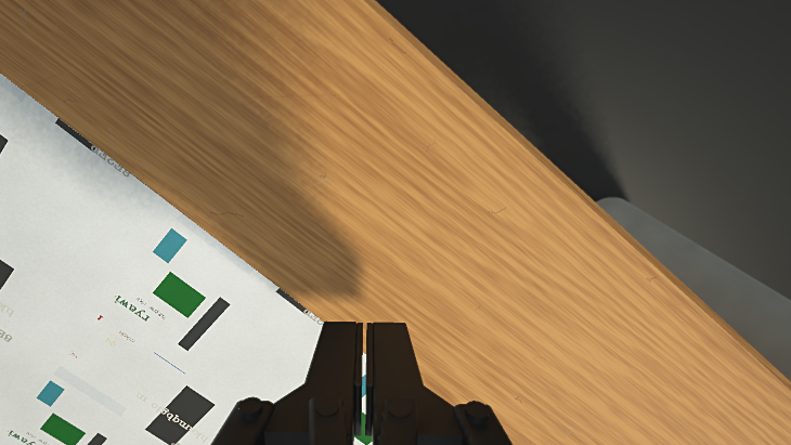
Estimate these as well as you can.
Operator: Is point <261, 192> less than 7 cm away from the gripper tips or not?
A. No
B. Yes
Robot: B
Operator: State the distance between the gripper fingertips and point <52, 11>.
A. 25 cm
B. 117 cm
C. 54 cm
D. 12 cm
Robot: D
